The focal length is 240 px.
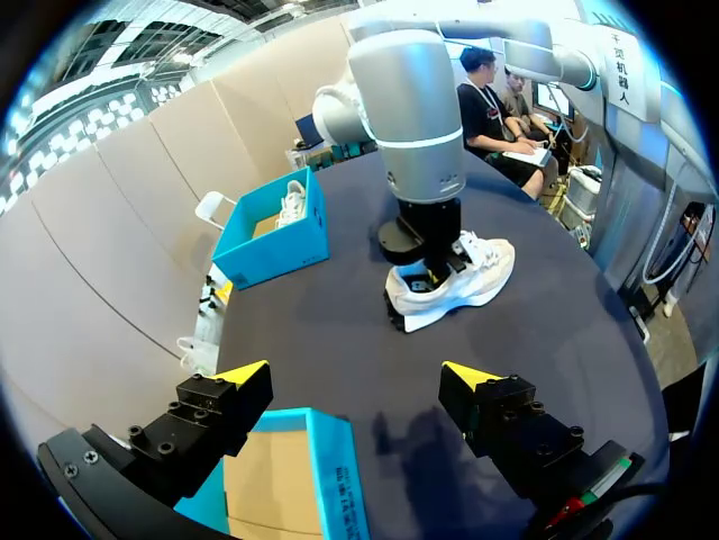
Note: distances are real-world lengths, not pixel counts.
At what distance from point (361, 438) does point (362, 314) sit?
9.68 inches

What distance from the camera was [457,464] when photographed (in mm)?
250

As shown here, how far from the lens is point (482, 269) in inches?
14.99

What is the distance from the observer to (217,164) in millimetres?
2111

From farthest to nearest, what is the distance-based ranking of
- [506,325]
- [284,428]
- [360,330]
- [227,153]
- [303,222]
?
[227,153] > [303,222] > [360,330] > [506,325] > [284,428]

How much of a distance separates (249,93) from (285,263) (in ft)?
8.023

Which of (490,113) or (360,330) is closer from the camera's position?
(360,330)

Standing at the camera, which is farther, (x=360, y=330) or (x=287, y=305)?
(x=287, y=305)

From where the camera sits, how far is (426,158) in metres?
0.204

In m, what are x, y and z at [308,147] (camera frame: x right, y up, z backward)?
(-0.381, 1.004, -1.651)

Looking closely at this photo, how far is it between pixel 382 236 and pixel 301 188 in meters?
0.518

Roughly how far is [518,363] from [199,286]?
2412 mm

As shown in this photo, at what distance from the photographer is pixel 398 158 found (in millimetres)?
216

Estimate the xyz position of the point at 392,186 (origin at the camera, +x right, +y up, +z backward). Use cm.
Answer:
(4.2, 10.5, -26.3)

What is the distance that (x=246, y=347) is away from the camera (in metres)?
0.512

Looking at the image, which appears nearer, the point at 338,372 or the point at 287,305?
the point at 338,372

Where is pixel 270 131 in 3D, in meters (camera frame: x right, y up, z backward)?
(-0.961, 1.604, -2.158)

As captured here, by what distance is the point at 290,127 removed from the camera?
2.136 m

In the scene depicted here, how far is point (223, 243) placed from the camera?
0.628m

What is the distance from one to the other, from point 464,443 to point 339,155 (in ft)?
6.606

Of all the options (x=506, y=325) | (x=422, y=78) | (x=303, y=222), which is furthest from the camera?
(x=303, y=222)

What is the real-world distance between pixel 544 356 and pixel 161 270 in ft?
7.296

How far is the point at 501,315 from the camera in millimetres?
386
